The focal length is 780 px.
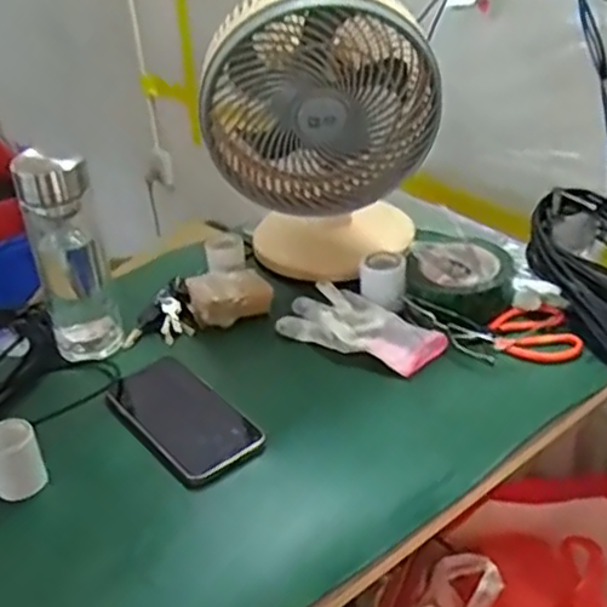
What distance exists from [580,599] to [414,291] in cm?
33.3

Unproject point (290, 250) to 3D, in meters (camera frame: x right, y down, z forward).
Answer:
(-0.016, -0.063, 0.911)

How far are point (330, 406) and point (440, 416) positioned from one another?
9.9cm

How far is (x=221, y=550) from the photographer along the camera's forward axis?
563mm

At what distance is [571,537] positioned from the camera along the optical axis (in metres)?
0.791

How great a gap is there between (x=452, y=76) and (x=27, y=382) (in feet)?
2.245

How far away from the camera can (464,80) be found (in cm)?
106.7

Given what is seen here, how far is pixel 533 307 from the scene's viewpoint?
30.48 inches

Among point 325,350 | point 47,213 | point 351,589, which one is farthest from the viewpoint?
point 325,350

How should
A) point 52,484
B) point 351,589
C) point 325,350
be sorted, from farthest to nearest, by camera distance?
point 325,350
point 52,484
point 351,589

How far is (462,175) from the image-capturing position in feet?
3.729

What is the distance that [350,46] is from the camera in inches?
27.93

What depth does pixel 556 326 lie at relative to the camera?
2.426ft

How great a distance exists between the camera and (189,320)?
811 mm

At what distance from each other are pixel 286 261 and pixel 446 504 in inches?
16.02

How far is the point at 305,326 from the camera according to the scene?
30.49 inches

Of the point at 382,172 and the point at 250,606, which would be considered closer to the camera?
the point at 250,606

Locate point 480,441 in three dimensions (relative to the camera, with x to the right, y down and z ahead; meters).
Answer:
(0.141, 0.110, 0.625)

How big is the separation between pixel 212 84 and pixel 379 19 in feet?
0.526

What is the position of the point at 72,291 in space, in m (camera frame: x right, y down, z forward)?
(-0.232, -0.012, 0.778)

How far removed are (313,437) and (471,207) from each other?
60.6cm

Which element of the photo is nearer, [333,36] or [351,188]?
[333,36]
